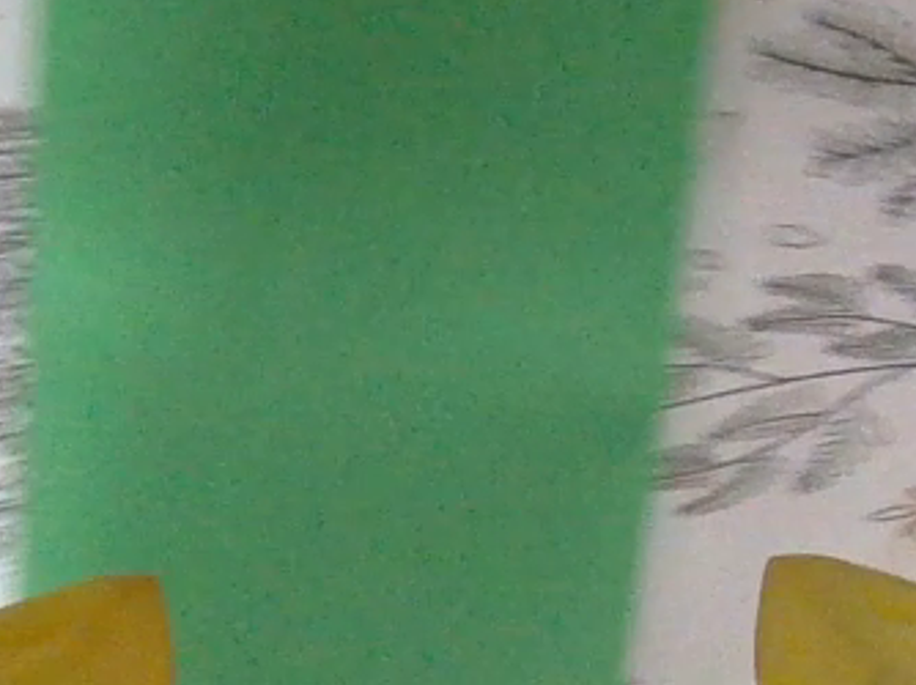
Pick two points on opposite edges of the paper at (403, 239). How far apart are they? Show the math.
True span ~ 9.9 cm
Endpoints: (41, 221), (676, 254)
Apparent span = sqrt((676 - 41)**2 + (254 - 221)**2) = 636 px
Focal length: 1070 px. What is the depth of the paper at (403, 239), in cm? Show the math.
Depth = focal length * true span / apparent span = 1070 * 9.9 / 636 = 16.7 cm
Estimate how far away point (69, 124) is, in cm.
16.7
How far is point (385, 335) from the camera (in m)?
0.167
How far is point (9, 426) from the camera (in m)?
0.175
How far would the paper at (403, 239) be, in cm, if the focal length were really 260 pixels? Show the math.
Depth = focal length * true span / apparent span = 260 * 9.9 / 636 = 4.0 cm
